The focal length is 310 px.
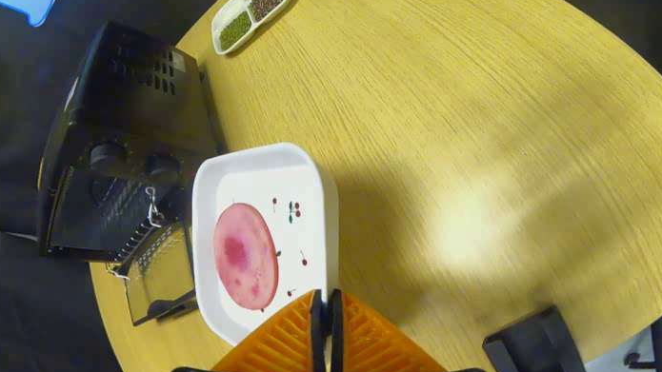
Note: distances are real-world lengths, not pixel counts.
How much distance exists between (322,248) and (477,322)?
116 mm

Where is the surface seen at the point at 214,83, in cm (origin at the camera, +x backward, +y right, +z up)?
(-41.9, -17.8, 17.7)

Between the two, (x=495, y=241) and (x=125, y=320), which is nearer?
(x=495, y=241)

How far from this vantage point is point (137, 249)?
1.299ft

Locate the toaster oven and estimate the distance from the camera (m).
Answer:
(128,136), 0.235 m

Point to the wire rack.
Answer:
(140, 234)

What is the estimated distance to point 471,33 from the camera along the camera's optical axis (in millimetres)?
203

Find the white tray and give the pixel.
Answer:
(300, 202)

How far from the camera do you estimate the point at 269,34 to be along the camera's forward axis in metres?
0.370

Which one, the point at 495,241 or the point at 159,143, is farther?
the point at 159,143

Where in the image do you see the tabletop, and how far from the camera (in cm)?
(481, 136), 18.6 cm

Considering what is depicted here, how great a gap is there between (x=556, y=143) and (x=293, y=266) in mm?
186

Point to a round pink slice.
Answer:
(245, 257)

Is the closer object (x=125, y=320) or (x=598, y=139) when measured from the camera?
(x=598, y=139)

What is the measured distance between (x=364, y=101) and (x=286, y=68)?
0.131 meters

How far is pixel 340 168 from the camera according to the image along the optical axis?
0.250 m

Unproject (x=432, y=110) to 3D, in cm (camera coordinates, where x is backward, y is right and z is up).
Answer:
(-21.3, 7.6, 6.3)

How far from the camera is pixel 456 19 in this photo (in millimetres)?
214

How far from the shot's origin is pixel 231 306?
0.209 m

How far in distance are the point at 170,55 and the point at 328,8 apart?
228 millimetres

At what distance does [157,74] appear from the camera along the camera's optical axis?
306 mm

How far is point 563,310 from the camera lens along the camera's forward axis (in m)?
0.125
